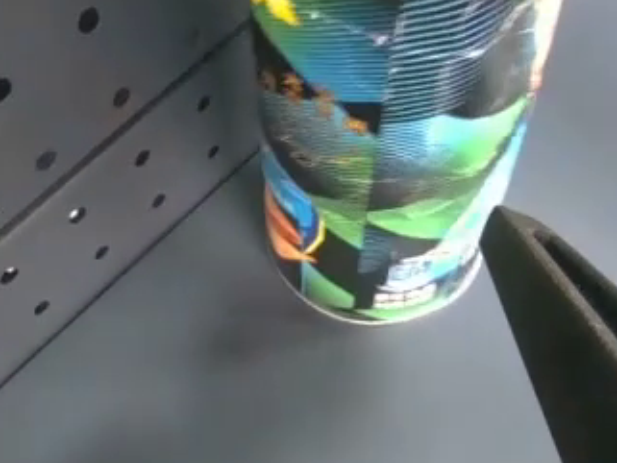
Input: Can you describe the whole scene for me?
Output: A cylindrical can with a busy green, blue and black design sits on a plain grey surface. To the left is a grey panel dotted with round holes, and a dark gripper finger reaches in from the right. The image is slightly blurry.
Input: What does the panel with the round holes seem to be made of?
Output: Grey painted metal
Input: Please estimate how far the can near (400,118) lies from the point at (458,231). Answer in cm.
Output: About 4.4 cm.
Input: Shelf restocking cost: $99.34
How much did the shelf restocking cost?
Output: $99.34
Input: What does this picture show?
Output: A colorful cylindrical can stands on a grey shelf beside a perforated panel, with a dark gripper finger at the right edge.
